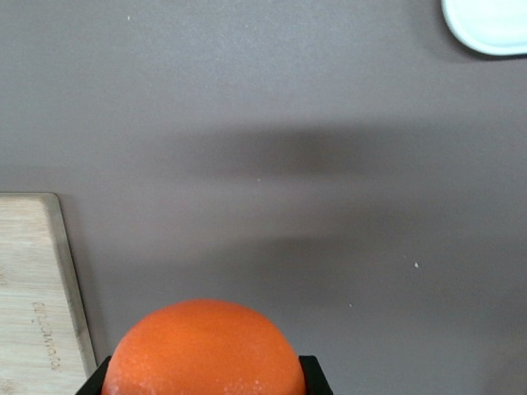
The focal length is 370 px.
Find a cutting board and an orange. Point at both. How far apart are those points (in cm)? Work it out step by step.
Cutting board: pixel (10, 349), depth ≈ 30.6 cm
Orange: pixel (204, 378), depth ≈ 11.0 cm
Offset across the image ≈ 18.7 cm
Depth offset = 30.6 − 11.0 = 19.6 cm
Straight-line distance = √(offset across the image² + depth offset²) = √(18.7² + 19.6²) = 27.1 cm
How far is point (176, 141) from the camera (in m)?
0.24
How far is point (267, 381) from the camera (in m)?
0.11
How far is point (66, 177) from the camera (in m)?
0.26
